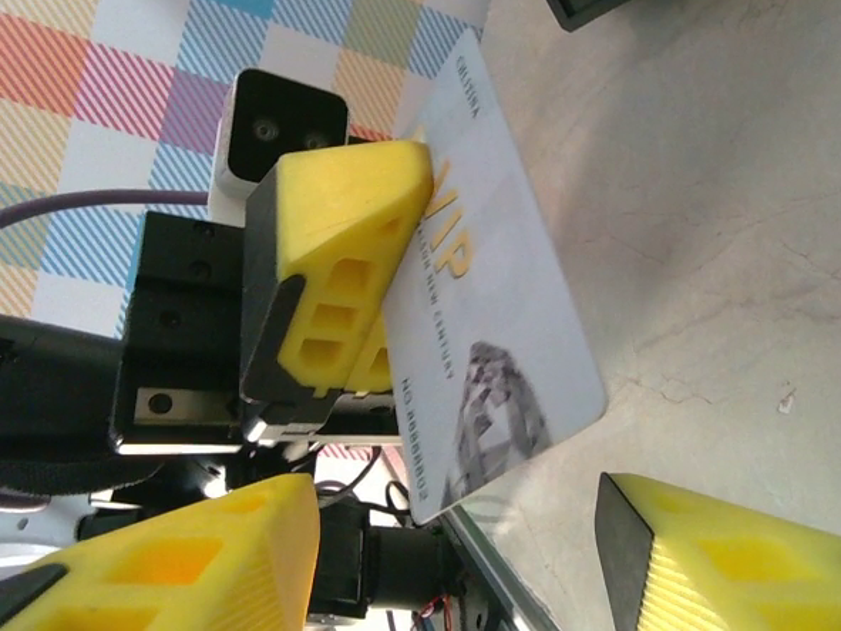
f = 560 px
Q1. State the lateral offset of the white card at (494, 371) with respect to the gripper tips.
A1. Right 0.6 centimeters.

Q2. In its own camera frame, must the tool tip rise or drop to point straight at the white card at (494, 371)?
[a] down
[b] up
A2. b

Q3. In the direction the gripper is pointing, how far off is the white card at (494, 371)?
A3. 1.0 centimeters.

